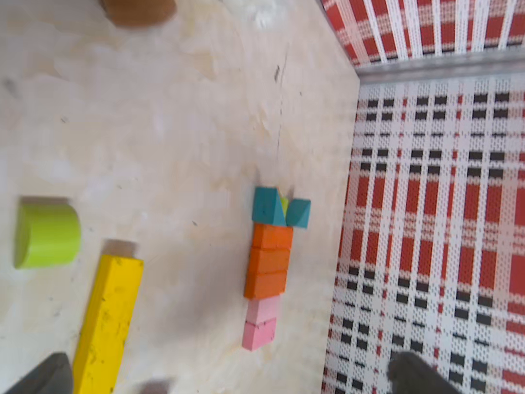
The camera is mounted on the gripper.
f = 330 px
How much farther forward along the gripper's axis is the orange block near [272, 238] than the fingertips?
~28.0 cm

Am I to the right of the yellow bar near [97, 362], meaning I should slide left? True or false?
True

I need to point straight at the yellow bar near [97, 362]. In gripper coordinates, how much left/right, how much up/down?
8.9 cm to the left, 10.9 cm down

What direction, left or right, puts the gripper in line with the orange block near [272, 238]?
Right

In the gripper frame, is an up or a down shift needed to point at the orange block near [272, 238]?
Down

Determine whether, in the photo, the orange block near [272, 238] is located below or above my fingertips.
Above

